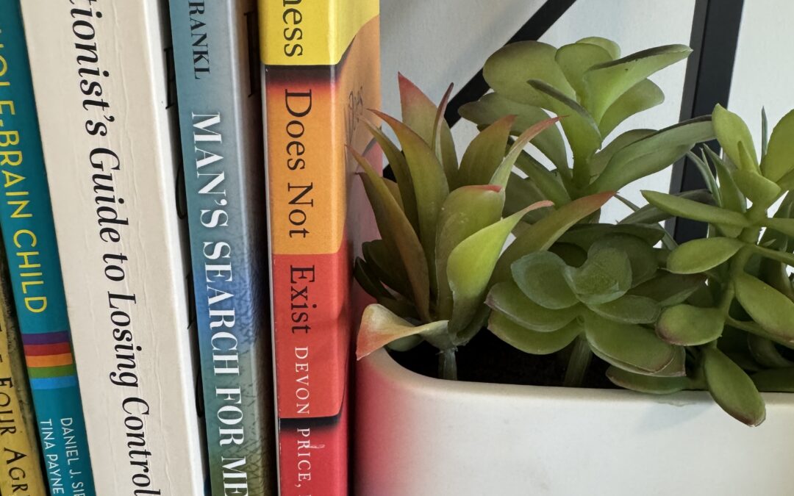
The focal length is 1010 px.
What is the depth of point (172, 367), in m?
0.213
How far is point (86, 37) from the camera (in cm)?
19.2
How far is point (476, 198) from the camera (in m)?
0.208
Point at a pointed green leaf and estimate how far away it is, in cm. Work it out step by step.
Location: (398, 234)
Endpoints: (351, 148), (428, 320)
Apparent span = sqrt((428 - 351)**2 + (320 - 148)**2) = 188 px
Physical span ~ 4.1 cm
Distance from the camera = focal length * physical span / apparent span = 1010 * 4.1 / 188 = 22.0 cm
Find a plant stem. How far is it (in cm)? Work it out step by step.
Location: (577, 364)
Endpoints: (571, 386), (584, 339)
Apparent span = sqrt((584 - 571)**2 + (386 - 339)**2) = 49 px
Physical span ~ 1.1 cm
Distance from the camera = focal length * physical span / apparent span = 1010 * 1.1 / 49 = 22.7 cm
